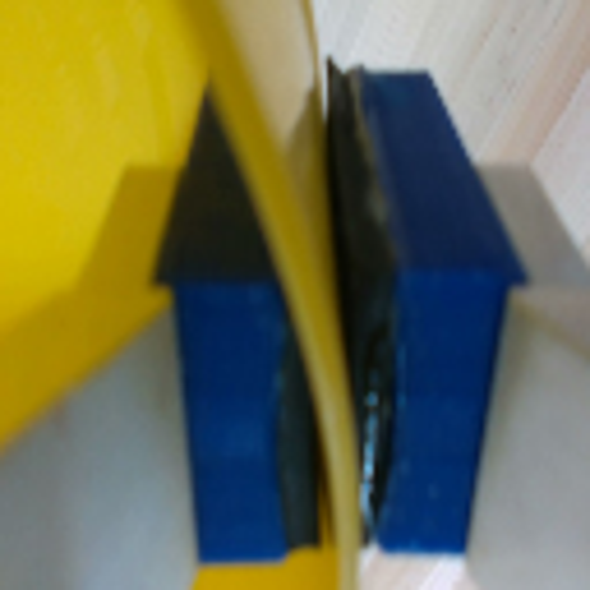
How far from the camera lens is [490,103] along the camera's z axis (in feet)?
1.115

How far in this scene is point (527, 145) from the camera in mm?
354

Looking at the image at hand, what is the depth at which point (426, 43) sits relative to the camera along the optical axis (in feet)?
1.047

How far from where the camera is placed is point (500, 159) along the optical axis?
35.7cm

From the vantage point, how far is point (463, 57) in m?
0.325

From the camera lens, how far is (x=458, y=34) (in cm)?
31.8

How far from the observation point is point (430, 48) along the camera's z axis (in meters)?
0.321

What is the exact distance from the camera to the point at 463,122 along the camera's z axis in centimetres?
34.4

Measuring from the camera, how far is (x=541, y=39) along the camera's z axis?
12.79 inches
